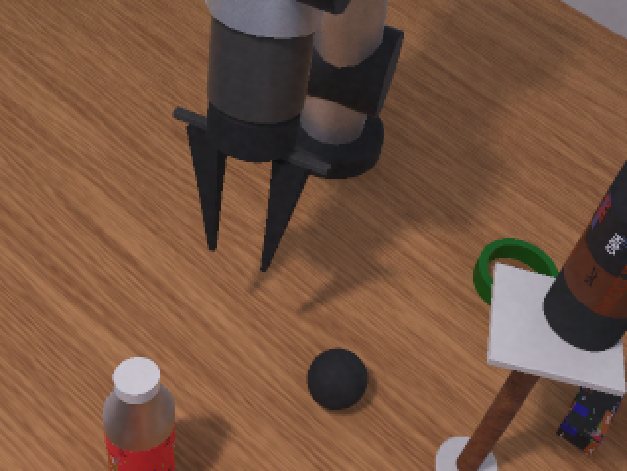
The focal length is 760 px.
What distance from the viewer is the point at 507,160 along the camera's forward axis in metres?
0.99

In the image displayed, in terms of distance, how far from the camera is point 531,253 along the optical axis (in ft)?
2.83

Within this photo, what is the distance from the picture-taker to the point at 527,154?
1.01 metres

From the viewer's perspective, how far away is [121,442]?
0.57 m

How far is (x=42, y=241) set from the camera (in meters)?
0.81

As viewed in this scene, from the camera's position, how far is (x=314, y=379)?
0.69 metres

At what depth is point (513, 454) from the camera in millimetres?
713

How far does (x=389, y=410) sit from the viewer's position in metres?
0.73

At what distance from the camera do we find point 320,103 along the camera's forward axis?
87.8cm
